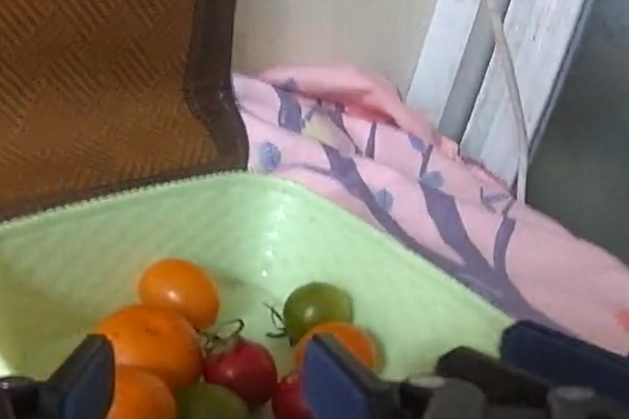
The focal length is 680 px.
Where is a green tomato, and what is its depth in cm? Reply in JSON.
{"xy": [316, 304], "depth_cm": 27.8}
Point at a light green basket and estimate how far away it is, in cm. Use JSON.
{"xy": [38, 279], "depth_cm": 25.8}
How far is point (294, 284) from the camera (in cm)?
31.4
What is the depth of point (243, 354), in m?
0.242
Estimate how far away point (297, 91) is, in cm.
49.6
